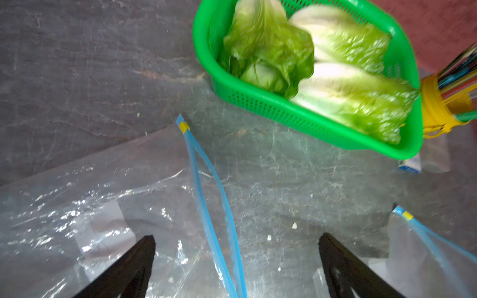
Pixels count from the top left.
**Question:** Measured from the gripper fingertips, where does the bagged cabbage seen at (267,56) sit? Use inches and the camera axes x right, y down, z forward, and give x, y, z.
**Answer:** (1.4, -6.0, 4.0)

